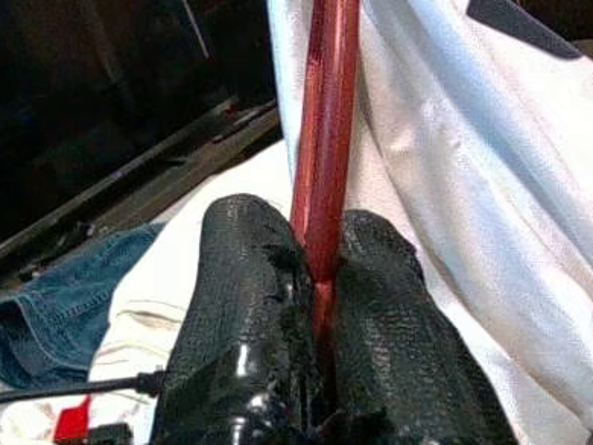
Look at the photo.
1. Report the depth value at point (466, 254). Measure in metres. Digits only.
0.227
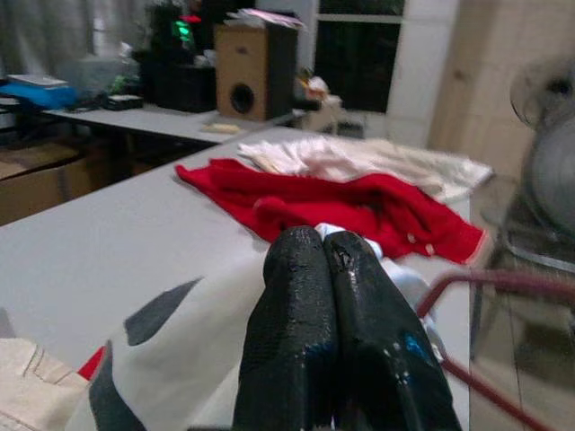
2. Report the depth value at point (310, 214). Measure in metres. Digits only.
0.576
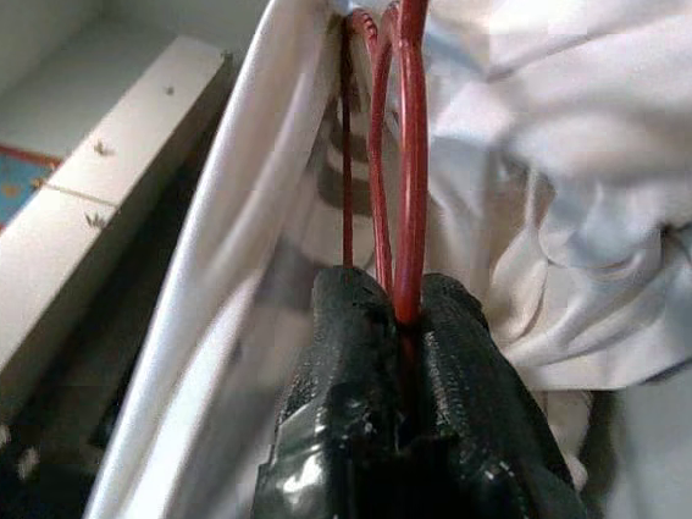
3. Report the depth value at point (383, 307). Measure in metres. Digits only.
0.077
